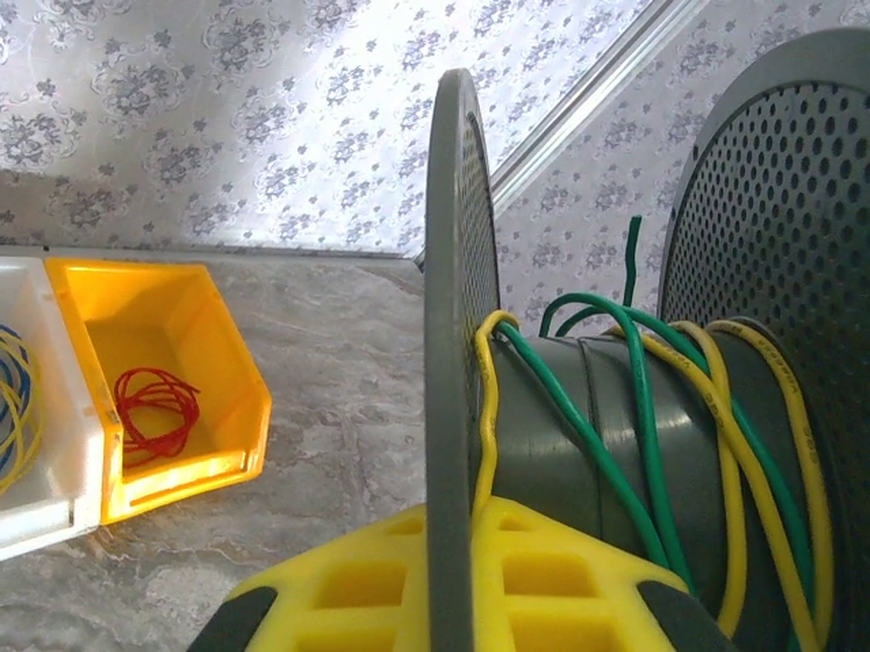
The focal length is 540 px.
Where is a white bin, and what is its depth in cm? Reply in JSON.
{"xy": [49, 508], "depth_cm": 30.8}
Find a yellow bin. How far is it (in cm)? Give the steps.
Location: (131, 313)
Edges: (143, 264), (193, 494)
Span in pixels = √((193 − 143)² + (494 − 264)²) = 235 px
Physical span ≈ 18.2 cm
Depth = focal length × physical span ÷ span in pixels = 540 × 18.2 ÷ 235 = 41.8 cm
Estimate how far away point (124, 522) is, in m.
0.370
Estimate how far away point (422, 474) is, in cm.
59.1
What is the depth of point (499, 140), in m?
0.765
